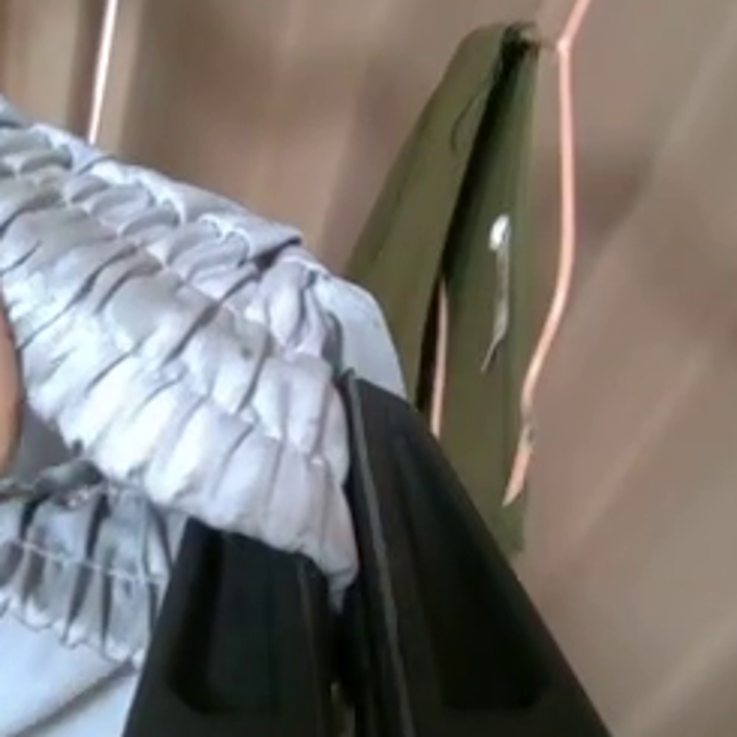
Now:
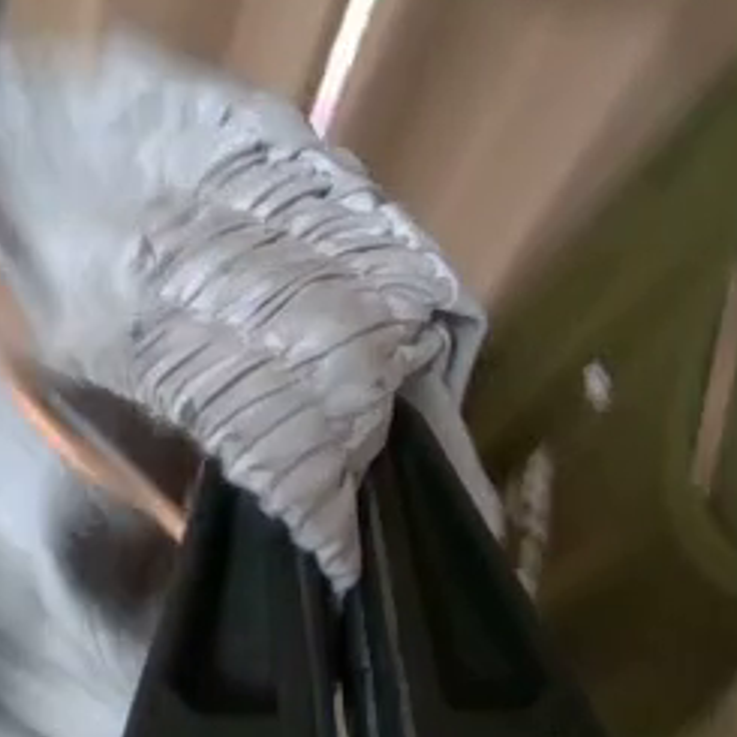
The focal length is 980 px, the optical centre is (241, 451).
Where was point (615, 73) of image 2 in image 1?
[323, 174]
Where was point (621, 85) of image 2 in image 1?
[332, 185]
